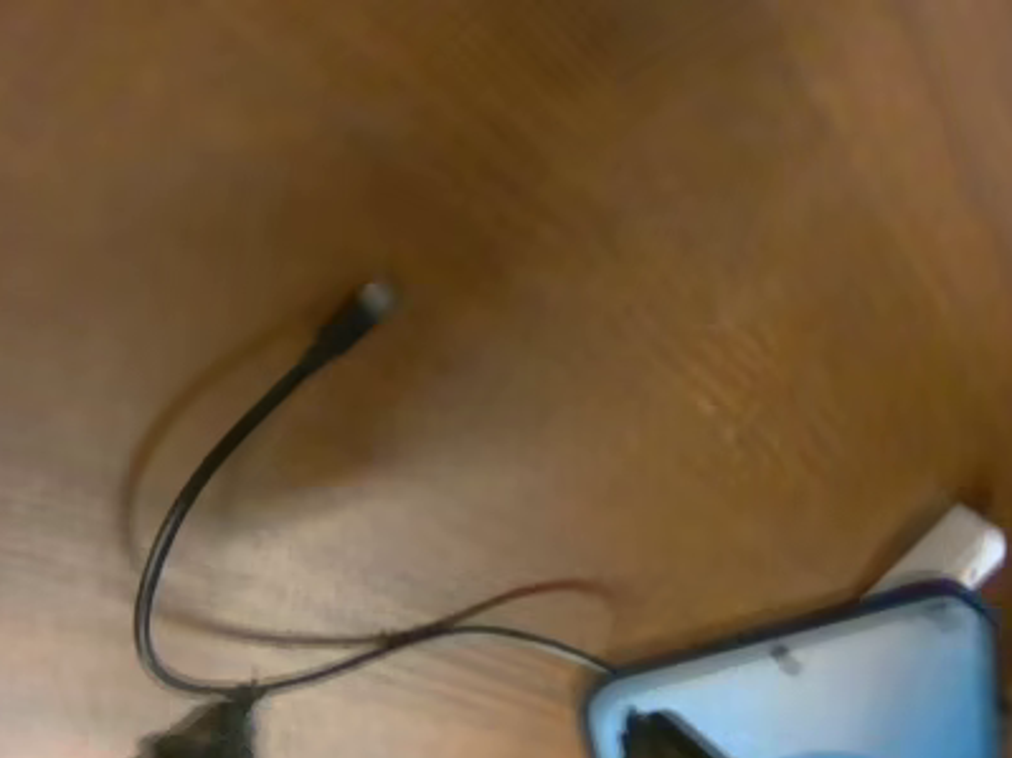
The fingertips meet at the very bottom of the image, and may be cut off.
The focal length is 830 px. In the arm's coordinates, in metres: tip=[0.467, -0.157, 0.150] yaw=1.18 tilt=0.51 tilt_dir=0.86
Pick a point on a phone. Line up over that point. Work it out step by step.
Phone: pixel (840, 700)
Spot straight below the gripper: (161, 270)
Gap right in the image ≈ 0.079 m
Gap up in the image ≈ -0.037 m
Image right, in the arm's axes = (cos(yaw), sin(yaw)) = (cos(1.18), sin(1.18)) = (0.381, 0.925)
Image up, in the arm's axes = (-sin(yaw), cos(yaw)) = (-0.925, 0.381)
Move = gap right × image right + gap up × image up = 0.079 × (0.381, 0.925) + (-0.037) × (-0.925, 0.381) = (0.064, 0.059) m
Target = tip + move = (0.467, -0.157) + (0.064, 0.059) = (0.531, -0.098) m
Length of the move = √(0.064² + 0.059²) = 0.087 m
Already lined up (within 0.02 m)? 0.087 ≥ 0.02, so no
